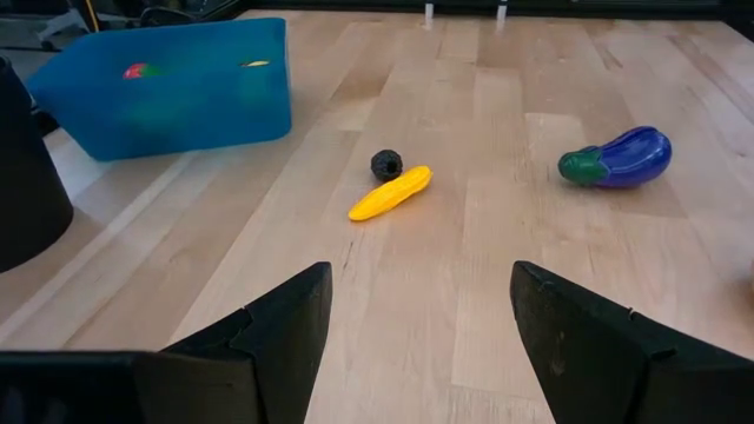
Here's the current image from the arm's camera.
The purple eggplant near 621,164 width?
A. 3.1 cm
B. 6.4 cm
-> A. 3.1 cm
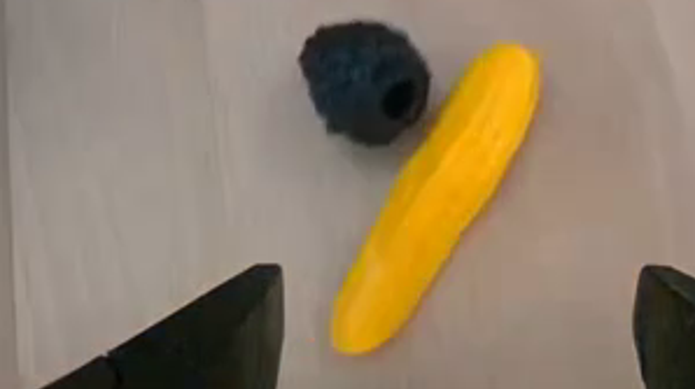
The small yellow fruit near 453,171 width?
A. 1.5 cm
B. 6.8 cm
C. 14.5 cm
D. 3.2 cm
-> A. 1.5 cm
